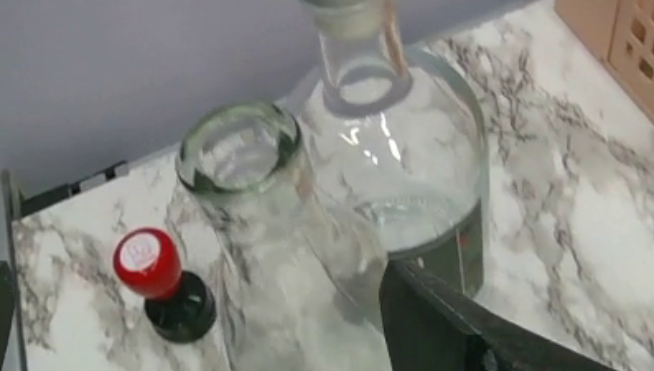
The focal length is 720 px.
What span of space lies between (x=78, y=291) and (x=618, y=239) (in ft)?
1.071

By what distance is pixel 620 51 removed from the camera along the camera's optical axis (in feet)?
1.527

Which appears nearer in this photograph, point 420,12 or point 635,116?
point 635,116

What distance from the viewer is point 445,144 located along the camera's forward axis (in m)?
0.298

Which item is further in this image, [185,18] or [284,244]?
[185,18]

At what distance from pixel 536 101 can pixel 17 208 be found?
1.244 ft

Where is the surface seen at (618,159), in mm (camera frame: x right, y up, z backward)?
(168, 15, -445)

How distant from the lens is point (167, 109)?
0.532 m

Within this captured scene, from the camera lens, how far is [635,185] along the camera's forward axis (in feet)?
1.424

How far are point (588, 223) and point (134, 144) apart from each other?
1.059 feet

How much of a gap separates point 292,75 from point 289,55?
19 mm

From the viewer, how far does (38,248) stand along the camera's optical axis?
0.483 metres

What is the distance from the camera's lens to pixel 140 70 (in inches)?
19.60

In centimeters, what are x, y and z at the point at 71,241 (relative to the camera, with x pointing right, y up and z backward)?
(-17.9, -3.9, -48.2)

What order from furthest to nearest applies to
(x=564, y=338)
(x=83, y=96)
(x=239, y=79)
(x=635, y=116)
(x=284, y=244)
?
(x=239, y=79), (x=83, y=96), (x=635, y=116), (x=564, y=338), (x=284, y=244)

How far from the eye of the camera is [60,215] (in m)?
0.496

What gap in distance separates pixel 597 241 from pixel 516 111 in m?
0.104

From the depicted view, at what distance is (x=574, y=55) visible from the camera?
49.8cm

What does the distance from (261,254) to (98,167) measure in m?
0.402

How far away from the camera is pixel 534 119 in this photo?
0.473 m

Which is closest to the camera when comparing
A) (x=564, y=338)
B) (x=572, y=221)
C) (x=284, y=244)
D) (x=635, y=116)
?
(x=284, y=244)

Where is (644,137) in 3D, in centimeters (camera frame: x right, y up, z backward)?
(18.5, 2.8, -45.2)

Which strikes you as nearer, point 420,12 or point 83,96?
point 83,96
